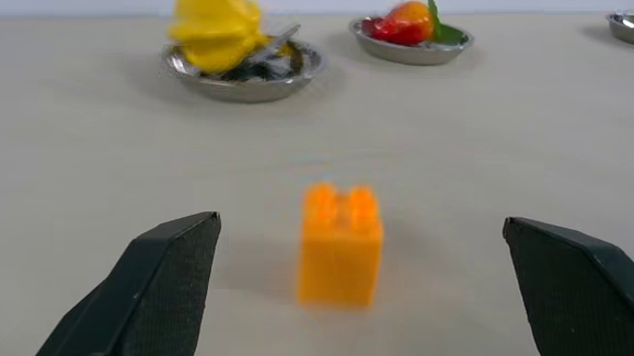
How wide does the orange cube measure?
The orange cube has a width of 1.3 inches.
Tell me how far into the scene the orange cube sits, measured from the camera.
From the viewpoint of this photo, the orange cube is 7.1 inches away.
How long is the orange cube in reality?
The object referred to as the orange cube is roughly 2.1 inches long.
